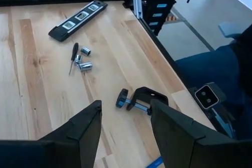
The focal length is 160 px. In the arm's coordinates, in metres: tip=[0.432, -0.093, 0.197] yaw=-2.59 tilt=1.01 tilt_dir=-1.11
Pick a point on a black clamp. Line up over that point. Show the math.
Black clamp: pixel (139, 99)
Where the gripper would land: (101, 164)
Offset right in the picture ≈ 0.071 m
Offset up in the picture ≈ 0.117 m
Picture right, in the arm's axes = (cos(yaw), sin(yaw)) = (cos(-2.59), sin(-2.59)) = (-0.852, -0.524)
Picture up, in the arm's axes = (-sin(yaw), cos(yaw)) = (0.524, -0.852)
Move = offset right × picture right + offset up × picture up = 0.071 × (-0.852, -0.524) + 0.117 × (0.524, -0.852) = (0.001, -0.137) m
New position = tip + move = (0.432, -0.093) + (0.001, -0.137) = (0.433, -0.230) m
Distance to move = √(0.001² + (-0.137)²) = 0.137 m
Lined up before the move (within 0.02 m)? 0.137 ≥ 0.02, so no
